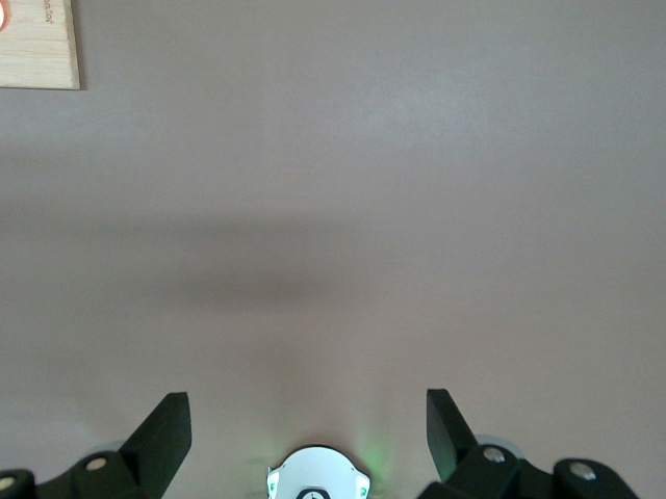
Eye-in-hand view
(1) Which is farther out, the point at (641, 244) or the point at (328, 454)?
Solution: the point at (328, 454)
(2) Which is farther out, the point at (637, 419) or the point at (114, 21)?
Solution: the point at (637, 419)
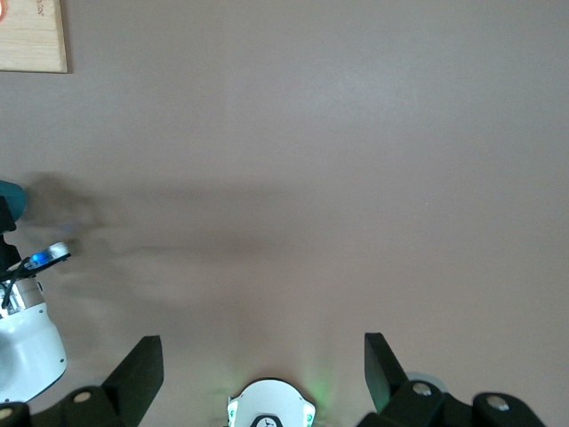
(3) Which is farther out, the point at (117, 65) or the point at (342, 312)?
Solution: the point at (342, 312)
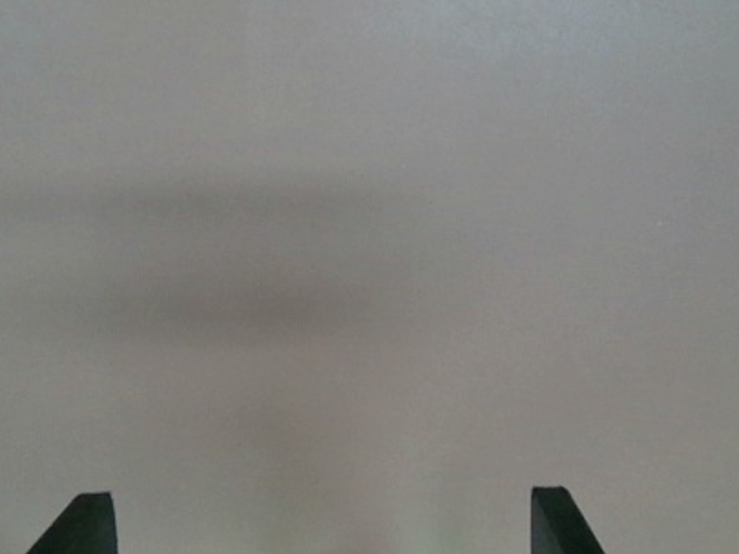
(4) Which is farther out, the point at (247, 463) or the point at (488, 50)?
Solution: the point at (247, 463)
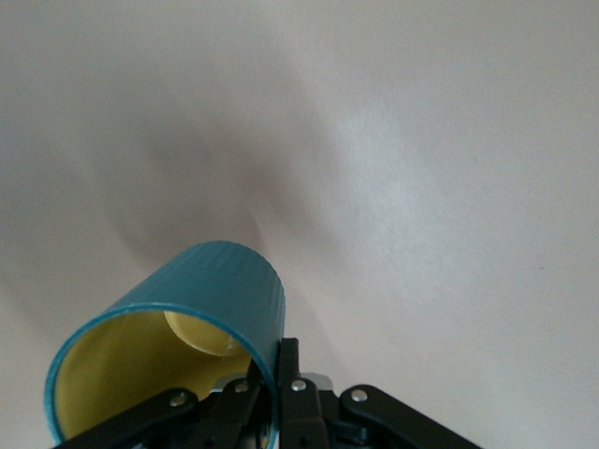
(5) Which is farther out, the point at (256, 255) or the point at (260, 249)?
Solution: the point at (260, 249)
